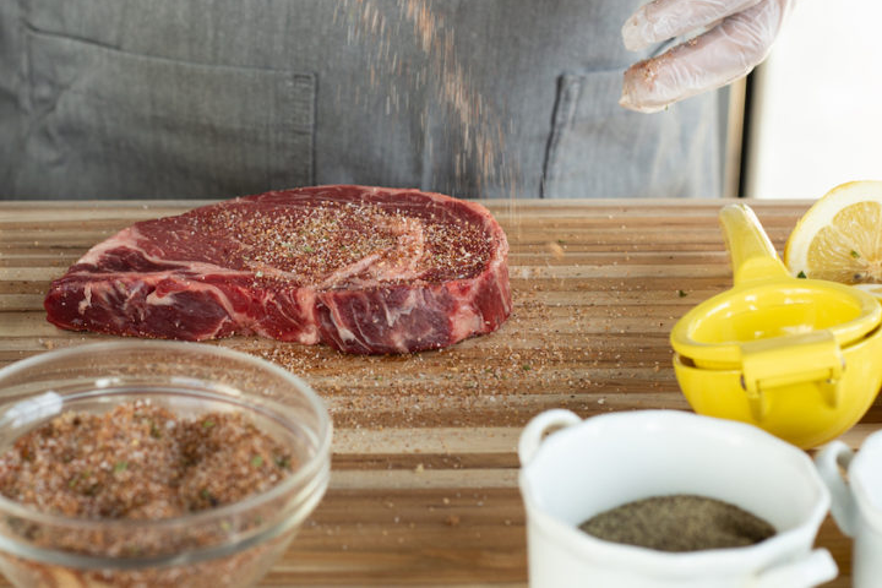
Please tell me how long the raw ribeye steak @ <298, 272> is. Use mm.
216 millimeters

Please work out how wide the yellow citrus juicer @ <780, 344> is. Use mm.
77 millimeters

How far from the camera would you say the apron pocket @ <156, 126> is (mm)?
1088 millimeters

